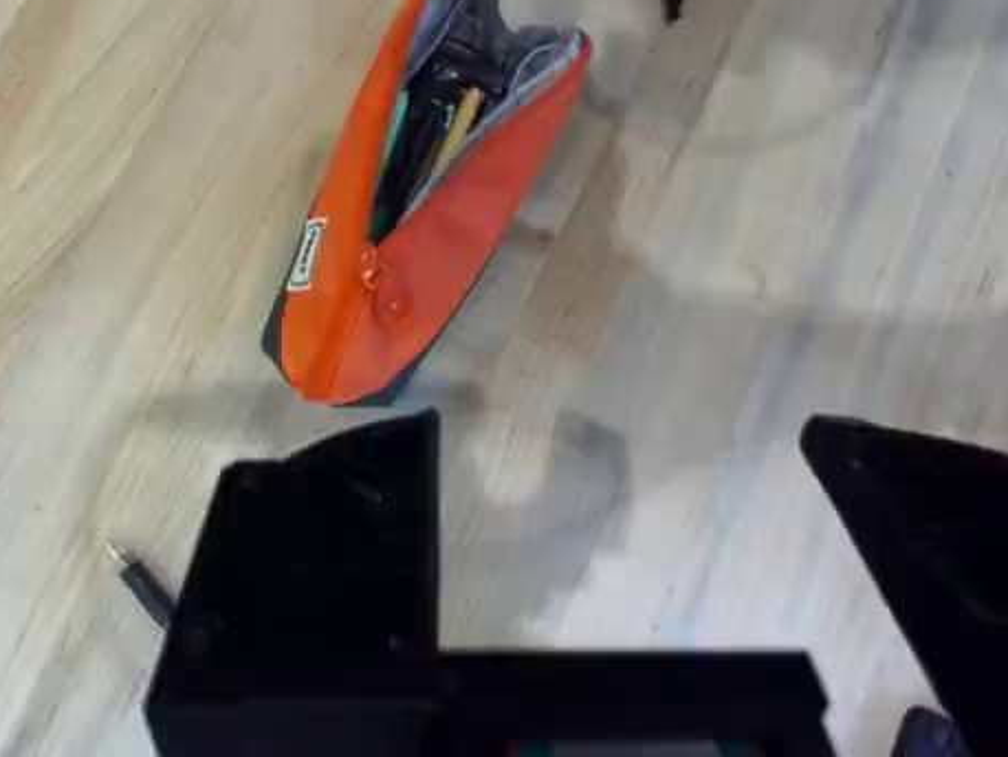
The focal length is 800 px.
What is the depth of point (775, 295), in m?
0.47
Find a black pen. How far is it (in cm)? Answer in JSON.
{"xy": [137, 579], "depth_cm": 39.8}
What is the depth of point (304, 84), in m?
0.45
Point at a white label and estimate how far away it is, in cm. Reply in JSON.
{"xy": [300, 282], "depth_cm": 39.0}
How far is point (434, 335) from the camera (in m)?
0.38
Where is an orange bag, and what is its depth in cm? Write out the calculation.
Location: (377, 284)
Edges: (335, 152), (500, 235)
Apparent span = sqrt((500 - 335)^2 + (235 - 152)^2) = 185 px
Physical span ≈ 8.7 cm
Depth = focal length * physical span / apparent span = 800 * 8.7 / 185 = 37.6 cm
